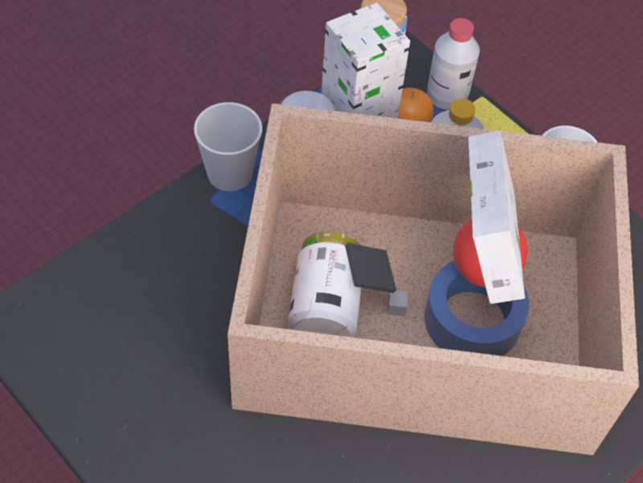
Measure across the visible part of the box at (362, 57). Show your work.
Real size ≈ 9.9 cm
Edge pixels: (324, 53), (406, 63)
Size in the image = √((406 − 324)² + (63 − 53)²) = 83 px
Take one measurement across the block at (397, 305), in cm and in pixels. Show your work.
Real size ≈ 2.9 cm
Edge pixels: (397, 315), (398, 290)
Size in the image = √((398 − 397)² + (315 − 290)²) = 25 px
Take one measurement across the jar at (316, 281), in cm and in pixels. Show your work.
Real size ≈ 6.8 cm
Edge pixels: (294, 278), (353, 286)
Size in the image = √((353 − 294)² + (286 − 278)²) = 60 px
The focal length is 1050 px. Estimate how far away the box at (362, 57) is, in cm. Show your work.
Distance from the camera = focal length × real size / size in the image = 1050 × 9.9 / 83 = 125.2 cm
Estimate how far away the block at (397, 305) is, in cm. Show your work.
Distance from the camera = focal length × real size / size in the image = 1050 × 2.9 / 25 = 121.8 cm
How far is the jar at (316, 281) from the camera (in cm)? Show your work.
Distance from the camera = focal length × real size / size in the image = 1050 × 6.8 / 60 = 119.0 cm
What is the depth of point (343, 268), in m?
1.182
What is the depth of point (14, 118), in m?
2.192
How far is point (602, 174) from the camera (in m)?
1.203
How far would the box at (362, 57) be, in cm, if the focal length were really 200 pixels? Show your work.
Distance from the camera = focal length × real size / size in the image = 200 × 9.9 / 83 = 23.9 cm
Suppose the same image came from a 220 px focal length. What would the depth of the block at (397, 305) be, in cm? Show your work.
Distance from the camera = focal length × real size / size in the image = 220 × 2.9 / 25 = 25.5 cm
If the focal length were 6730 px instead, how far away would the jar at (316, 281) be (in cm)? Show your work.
Distance from the camera = focal length × real size / size in the image = 6730 × 6.8 / 60 = 762.7 cm
